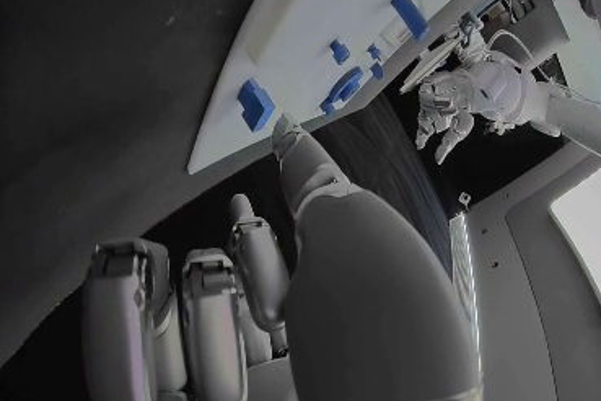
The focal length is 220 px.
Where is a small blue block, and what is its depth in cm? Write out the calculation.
Pixel: (256, 105)
Opposite edges: (243, 112), (268, 96)
Size in pixels = √((268 - 243)² + (112 - 96)²) = 30 px
Real size ≈ 2.0 cm
Distance = focal length · real size / size in pixels = 220 · 2.0 / 30 = 14.7 cm
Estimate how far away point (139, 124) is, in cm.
10.1
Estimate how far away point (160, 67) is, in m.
0.09
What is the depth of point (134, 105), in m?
0.09
